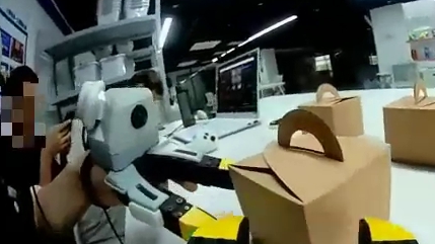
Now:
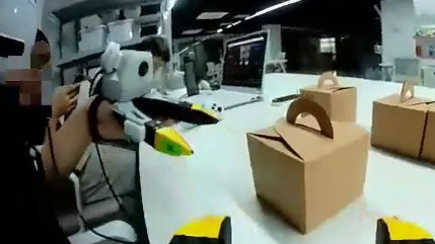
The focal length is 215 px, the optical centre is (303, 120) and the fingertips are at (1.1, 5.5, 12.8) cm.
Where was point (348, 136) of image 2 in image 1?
[362, 154]
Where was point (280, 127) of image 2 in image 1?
[270, 153]
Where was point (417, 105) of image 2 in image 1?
[434, 104]
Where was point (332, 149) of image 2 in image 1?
[347, 175]
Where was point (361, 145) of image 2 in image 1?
[381, 162]
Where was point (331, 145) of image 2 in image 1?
[342, 170]
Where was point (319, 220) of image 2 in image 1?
out of view
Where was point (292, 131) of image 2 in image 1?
[286, 157]
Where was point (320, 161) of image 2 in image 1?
[331, 194]
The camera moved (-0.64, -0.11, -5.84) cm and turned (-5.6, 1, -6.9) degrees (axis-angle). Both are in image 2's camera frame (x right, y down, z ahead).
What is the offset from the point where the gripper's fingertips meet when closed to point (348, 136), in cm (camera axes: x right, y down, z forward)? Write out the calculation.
In image 1: (362, 154)
Lens distortion: small
With the camera's turn undone = (362, 154) rotated by (5.6, -1, 6.9) degrees = (354, 139)
Parallax in x = 354 - 348 = 6 px, too small to triangulate
Estimated depth ≈ 20.8 cm
Right of the camera = (x - centre x) * depth / focal length = (348 - 303) * 20.8 / 215 = 4.4 cm
Down from the camera = (y - centre y) * depth / focal length = (136 - 120) * 20.8 / 215 = 1.5 cm
From the fingertips = (right, down, depth) - fingertips = (4.4, 1.5, 20.8) - (1.1, 5.5, 12.8) = (3.3, -4.0, 8.0) cm
Between the fingers? no
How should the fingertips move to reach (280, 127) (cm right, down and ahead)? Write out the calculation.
In image 1: (270, 153)
Lens distortion: small
With the camera's turn undone = (270, 153) rotated by (5.6, -1, 6.9) degrees = (264, 127)
Parallax in x = 264 - 280 = -16 px
Pixels from centre = 264 - 303 = -39 px
Depth = (focal length * move right - pixels from centre * move ahead) / parallax = (215 * (-0.64) - (-39) * (-5.84)) / (-16) = (-137.6 - 227.76) / (-16) = -365.36 / (-16) = 22.8 cm
Right of the camera = (x - centre x) * depth / focal length = (280 - 303) * 22.8 / 215 = -2.4 cm
Down from the camera = (y - centre y) * depth / focal length = (127 - 120) * 22.8 / 215 = 0.7 cm
From the fingertips = (right, down, depth) - fingertips = (-2.4, 0.7, 22.8) - (1.1, 5.5, 12.8) = (-3.5, -4.8, 10.0) cm
Between the fingers? no
